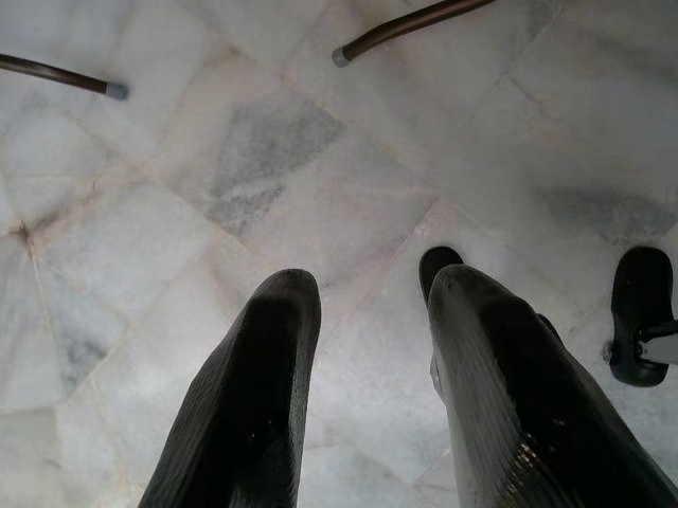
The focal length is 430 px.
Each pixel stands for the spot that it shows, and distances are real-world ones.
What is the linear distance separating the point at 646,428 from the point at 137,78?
0.974 metres

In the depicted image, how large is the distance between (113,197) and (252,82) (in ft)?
1.024

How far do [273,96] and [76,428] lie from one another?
68.1 centimetres

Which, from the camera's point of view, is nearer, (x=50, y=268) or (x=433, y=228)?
(x=433, y=228)

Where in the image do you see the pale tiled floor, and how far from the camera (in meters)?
(317, 180), 0.682 meters

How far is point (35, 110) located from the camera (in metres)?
0.771

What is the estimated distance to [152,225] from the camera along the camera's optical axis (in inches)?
28.84

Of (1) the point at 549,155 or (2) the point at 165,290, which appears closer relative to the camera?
(1) the point at 549,155

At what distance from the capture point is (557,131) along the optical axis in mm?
625

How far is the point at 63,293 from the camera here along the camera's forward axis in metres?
0.766

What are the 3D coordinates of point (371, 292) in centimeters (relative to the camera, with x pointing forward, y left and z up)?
(67.4, -4.8, -6.0)

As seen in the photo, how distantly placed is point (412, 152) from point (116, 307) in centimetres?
56.7

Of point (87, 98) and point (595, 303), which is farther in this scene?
point (87, 98)

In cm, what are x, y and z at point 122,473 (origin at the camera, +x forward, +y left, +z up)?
(76.4, 38.7, -39.1)

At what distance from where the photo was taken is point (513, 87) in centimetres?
63.2

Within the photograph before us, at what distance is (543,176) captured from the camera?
0.630 meters

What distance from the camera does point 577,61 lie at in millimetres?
619

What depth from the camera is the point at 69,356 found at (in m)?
0.769
